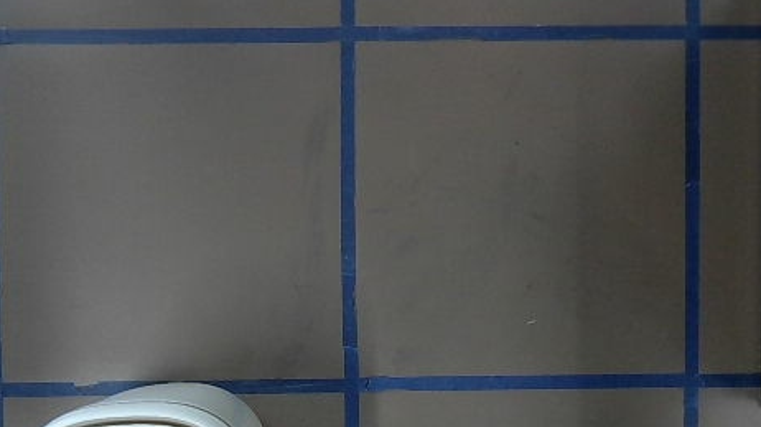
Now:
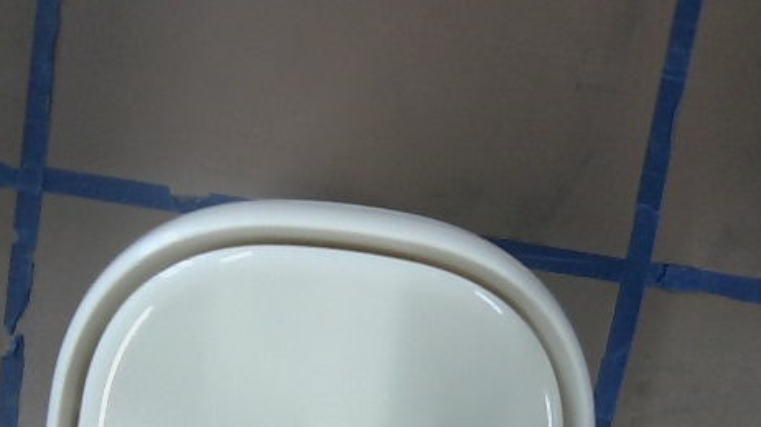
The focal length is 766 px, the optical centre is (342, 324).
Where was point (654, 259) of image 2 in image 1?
[361, 376]
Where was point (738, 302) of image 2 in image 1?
[415, 391]
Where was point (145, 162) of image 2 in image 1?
[59, 371]
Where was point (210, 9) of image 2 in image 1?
[82, 282]
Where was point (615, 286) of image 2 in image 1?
[341, 394]
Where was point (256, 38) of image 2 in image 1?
[110, 293]
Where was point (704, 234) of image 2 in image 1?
[385, 357]
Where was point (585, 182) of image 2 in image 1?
[310, 339]
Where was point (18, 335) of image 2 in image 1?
out of view
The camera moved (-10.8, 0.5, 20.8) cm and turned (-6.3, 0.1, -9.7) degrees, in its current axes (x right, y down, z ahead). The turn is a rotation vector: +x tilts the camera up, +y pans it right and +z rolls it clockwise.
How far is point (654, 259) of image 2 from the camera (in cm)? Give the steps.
Same point in image 1: (361, 376)
Lens distortion: small
With the camera's turn undone = (361, 376) rotated by (6.3, -0.1, 9.7) degrees = (358, 294)
Parallax in x = 358 - 654 = -296 px
Pixels from centre = 358 - 342 = 16 px
Depth = (focal length * move right - pixels from centre * move ahead) / parallax = (766 * (-10.8) - 16 * 20.8) / (-296) = (-8272.8 - 332.8) / (-296) = -8605.6 / (-296) = 29.1 cm
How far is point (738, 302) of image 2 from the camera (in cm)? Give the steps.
Same point in image 1: (415, 391)
Lens distortion: small
With the camera's turn undone = (415, 391) rotated by (6.3, -0.1, 9.7) degrees = (408, 318)
Parallax in x = 408 - 738 = -330 px
Pixels from centre = 408 - 342 = 66 px
Depth = (focal length * move right - pixels from centre * move ahead) / parallax = (766 * (-10.8) - 66 * 20.8) / (-330) = (-8272.8 - 1372.8) / (-330) = -9645.6 / (-330) = 29.2 cm
